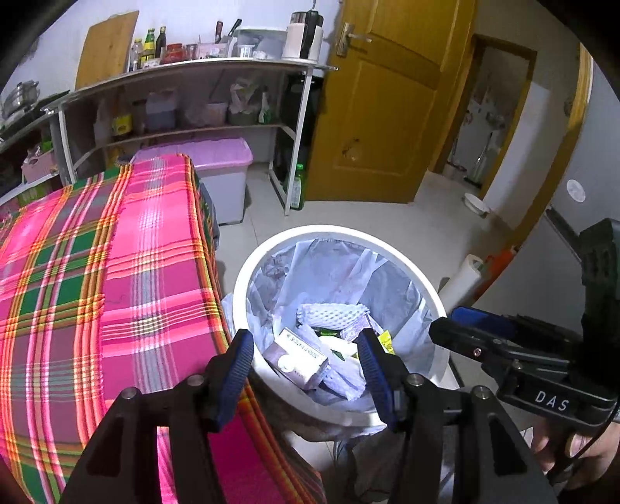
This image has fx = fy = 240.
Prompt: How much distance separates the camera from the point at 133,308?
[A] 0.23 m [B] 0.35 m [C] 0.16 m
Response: C

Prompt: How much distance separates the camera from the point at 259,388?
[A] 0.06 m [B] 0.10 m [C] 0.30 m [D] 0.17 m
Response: D

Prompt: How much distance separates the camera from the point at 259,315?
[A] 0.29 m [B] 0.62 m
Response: A

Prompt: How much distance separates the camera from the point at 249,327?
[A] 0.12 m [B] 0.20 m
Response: B

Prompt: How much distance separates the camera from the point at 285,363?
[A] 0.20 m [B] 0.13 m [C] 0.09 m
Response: A

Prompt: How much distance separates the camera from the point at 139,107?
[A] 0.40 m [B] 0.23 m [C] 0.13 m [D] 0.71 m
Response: D

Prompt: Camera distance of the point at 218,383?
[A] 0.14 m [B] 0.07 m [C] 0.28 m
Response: B

